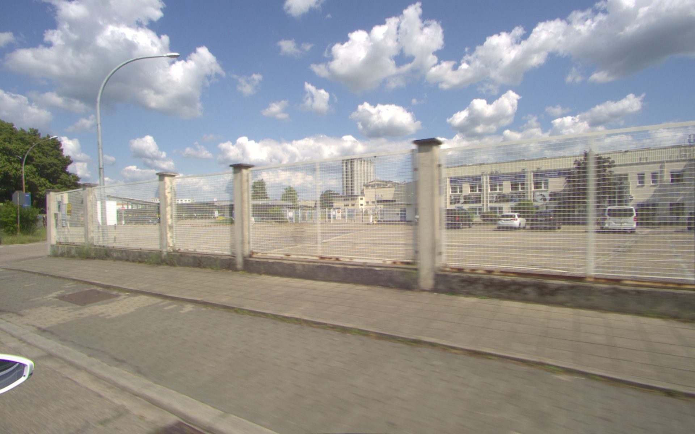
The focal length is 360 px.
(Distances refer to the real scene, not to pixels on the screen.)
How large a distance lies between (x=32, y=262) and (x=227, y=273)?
8.37m

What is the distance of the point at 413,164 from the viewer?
19.5ft

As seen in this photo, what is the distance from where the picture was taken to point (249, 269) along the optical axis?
802 cm

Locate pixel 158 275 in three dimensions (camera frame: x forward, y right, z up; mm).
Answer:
(8287, -4420, -1162)

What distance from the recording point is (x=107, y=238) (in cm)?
1168

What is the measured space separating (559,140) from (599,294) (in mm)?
2033

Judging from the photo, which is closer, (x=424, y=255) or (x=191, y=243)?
(x=424, y=255)

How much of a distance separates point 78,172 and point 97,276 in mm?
50783

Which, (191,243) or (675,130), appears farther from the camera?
(191,243)

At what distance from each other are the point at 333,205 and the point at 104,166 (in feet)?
35.6

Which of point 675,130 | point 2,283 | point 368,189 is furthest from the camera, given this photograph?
point 2,283

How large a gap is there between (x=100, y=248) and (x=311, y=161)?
9033 millimetres

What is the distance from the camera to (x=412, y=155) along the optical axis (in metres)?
5.95

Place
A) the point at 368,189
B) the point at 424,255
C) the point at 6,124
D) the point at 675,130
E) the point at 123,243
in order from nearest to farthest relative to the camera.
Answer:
the point at 675,130
the point at 424,255
the point at 368,189
the point at 123,243
the point at 6,124

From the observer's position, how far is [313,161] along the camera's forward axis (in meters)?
7.02

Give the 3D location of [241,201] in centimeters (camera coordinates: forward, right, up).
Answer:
(809, -242, 49)

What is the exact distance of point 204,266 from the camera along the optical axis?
8829mm

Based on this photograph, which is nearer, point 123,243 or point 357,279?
point 357,279

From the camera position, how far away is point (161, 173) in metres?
9.61

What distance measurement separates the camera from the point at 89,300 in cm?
662

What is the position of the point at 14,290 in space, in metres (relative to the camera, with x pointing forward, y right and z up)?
(7.59, -7.12, -1.38)

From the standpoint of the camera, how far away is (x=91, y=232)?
12.1 meters

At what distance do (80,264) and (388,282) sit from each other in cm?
960
